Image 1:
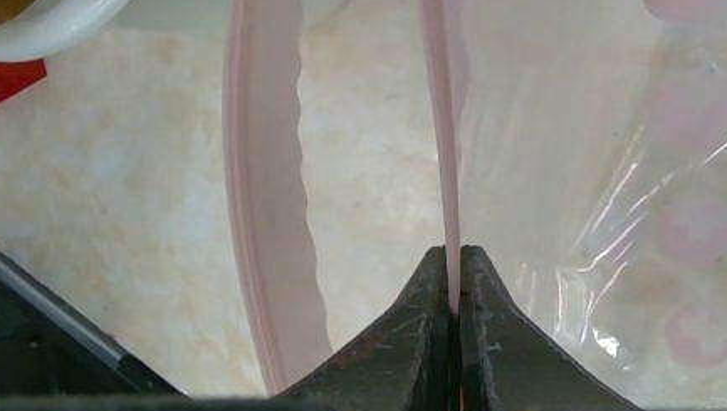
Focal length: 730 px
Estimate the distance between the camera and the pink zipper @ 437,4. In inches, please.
12.6
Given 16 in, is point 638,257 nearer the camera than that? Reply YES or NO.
YES
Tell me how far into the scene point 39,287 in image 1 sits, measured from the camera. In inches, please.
19.2
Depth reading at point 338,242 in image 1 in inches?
14.3
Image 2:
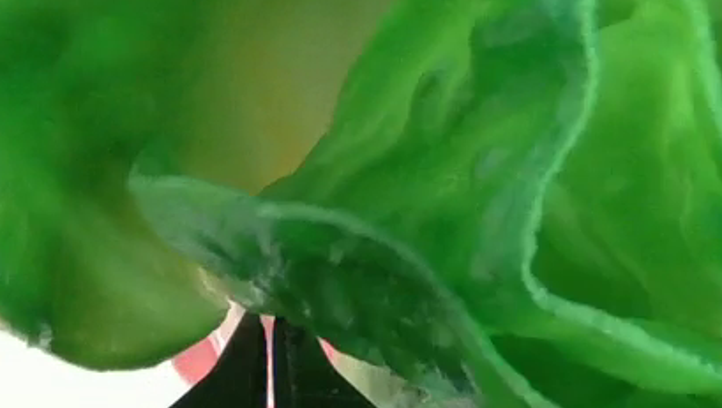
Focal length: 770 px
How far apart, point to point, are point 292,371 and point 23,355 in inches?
8.2
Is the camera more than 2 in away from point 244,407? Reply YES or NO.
YES
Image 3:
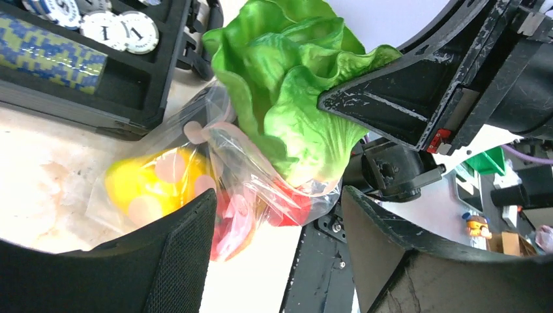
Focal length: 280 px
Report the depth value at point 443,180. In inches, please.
27.4
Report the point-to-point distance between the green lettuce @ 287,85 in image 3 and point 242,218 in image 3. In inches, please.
4.6
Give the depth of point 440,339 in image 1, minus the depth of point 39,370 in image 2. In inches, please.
-7.0
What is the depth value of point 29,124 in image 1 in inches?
19.1
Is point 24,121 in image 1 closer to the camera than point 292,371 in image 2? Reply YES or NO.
NO
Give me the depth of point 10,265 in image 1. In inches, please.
19.7
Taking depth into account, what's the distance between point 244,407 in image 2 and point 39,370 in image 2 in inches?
8.6
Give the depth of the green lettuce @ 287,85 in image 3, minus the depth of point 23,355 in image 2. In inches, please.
-3.5
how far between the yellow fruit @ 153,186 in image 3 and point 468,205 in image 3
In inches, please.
30.5
